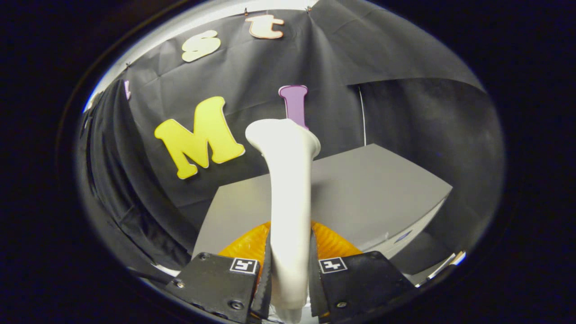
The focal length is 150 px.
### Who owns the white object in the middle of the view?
I can't tell from the photo who owns it.

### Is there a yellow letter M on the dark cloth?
Yes, a yellow letter M is on the dark cloth.

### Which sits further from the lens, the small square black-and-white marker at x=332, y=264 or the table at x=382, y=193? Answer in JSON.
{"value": "table"}

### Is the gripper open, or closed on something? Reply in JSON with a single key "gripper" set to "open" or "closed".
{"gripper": "closed"}

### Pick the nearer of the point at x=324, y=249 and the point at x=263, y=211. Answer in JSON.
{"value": "point at x=324, y=249"}

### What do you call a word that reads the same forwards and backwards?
A palindrome

